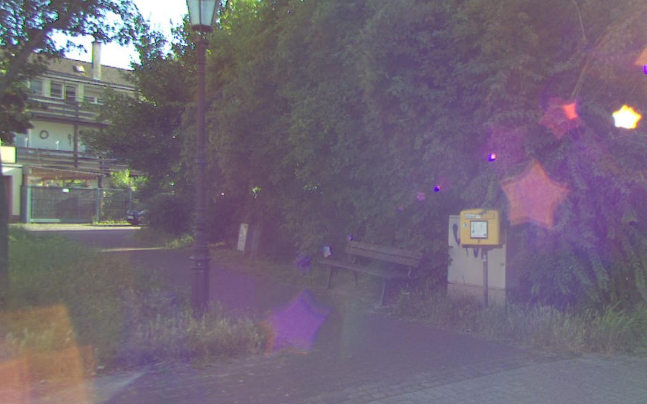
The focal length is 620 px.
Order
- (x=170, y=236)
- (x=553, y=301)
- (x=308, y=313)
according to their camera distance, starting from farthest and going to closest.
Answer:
(x=170, y=236), (x=308, y=313), (x=553, y=301)

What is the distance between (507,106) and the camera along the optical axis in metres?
7.33

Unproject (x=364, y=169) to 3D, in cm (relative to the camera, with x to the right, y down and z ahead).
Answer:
(65, -49, 955)

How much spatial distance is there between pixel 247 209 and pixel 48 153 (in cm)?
2610

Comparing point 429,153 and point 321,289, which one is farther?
point 321,289

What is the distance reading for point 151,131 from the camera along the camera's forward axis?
57.5ft

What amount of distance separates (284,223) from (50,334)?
28.2 feet

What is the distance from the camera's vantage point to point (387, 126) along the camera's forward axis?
947 cm

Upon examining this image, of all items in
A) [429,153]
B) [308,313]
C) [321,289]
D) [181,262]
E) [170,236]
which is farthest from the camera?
[170,236]

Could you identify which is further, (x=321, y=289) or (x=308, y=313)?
(x=321, y=289)

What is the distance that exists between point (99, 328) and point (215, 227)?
969 cm

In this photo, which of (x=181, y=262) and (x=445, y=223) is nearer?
(x=445, y=223)

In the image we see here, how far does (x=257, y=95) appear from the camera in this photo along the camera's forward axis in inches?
481

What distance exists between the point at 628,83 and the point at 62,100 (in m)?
36.7

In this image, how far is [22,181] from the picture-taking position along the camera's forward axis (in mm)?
29014

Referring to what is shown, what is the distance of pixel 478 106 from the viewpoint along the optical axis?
7.96m

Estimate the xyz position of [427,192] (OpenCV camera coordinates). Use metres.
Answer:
(1.64, -0.14, 9.57)

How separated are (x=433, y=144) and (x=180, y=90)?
1220 centimetres

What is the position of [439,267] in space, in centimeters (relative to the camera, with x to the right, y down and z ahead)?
(176, 96, 921)

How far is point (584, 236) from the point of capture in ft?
21.6

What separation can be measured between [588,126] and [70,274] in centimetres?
772

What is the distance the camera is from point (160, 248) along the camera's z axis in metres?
16.7

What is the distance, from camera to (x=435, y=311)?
8.03 metres
